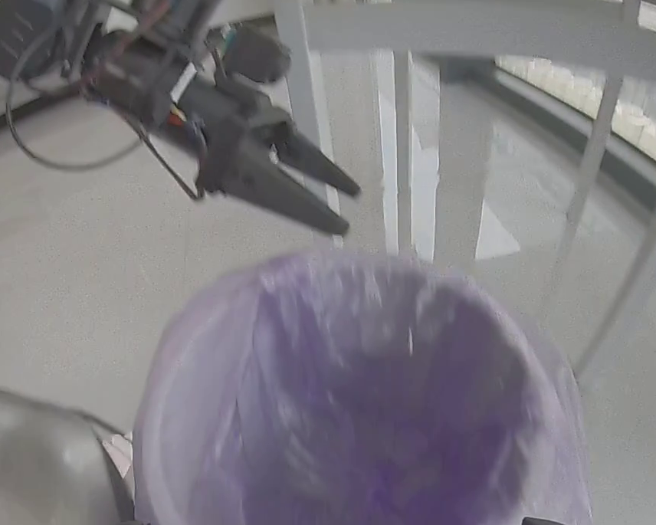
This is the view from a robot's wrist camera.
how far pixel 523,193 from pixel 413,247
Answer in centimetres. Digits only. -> 28.1
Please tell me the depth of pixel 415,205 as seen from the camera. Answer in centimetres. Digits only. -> 72.4
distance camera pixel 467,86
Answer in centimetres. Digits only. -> 120.1
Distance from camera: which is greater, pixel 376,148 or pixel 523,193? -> pixel 376,148
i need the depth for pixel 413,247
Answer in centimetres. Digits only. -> 63.5
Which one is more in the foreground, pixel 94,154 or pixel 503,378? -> pixel 503,378
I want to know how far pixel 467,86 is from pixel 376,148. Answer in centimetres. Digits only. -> 53.2
